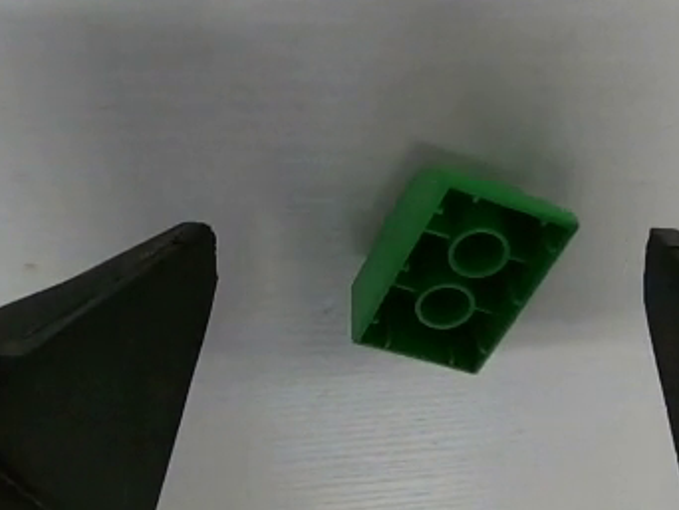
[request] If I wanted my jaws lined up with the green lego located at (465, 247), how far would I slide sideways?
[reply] Roughly 0.8 centimetres to the right for the green lego located at (465, 247).
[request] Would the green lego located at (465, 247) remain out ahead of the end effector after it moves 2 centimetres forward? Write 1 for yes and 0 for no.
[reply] 0
